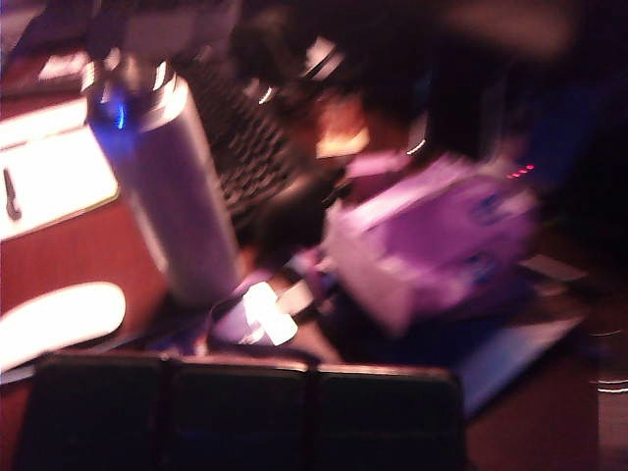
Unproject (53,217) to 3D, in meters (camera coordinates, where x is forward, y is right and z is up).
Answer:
(0.503, -0.298, 0.019)

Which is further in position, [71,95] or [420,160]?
[71,95]

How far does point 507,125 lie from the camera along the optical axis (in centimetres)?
44.1

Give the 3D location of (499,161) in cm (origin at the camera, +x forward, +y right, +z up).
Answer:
(45.2, 18.2, 7.3)

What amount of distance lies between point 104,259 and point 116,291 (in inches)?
2.45

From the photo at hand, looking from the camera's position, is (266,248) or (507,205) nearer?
(507,205)

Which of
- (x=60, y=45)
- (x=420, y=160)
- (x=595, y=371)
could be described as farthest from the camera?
(x=60, y=45)

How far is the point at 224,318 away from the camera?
0.37 metres

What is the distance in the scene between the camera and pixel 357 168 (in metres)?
0.46

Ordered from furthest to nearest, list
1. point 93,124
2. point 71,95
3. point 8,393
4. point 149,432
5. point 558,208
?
point 71,95, point 558,208, point 8,393, point 93,124, point 149,432

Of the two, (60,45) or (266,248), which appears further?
(60,45)

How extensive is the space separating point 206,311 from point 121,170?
0.467 ft

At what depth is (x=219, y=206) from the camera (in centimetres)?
35.1

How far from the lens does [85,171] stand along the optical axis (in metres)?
0.56

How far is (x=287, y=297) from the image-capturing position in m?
0.38

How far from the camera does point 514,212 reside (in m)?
0.33

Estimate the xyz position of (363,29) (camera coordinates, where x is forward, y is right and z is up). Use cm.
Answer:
(69.3, 6.8, 31.6)

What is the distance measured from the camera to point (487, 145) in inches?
17.92

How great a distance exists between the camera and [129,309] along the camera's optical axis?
39.6cm

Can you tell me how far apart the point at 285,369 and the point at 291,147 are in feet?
1.51

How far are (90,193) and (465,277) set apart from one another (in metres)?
0.44

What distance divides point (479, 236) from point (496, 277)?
1.24 inches

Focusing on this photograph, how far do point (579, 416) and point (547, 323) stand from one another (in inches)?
2.62
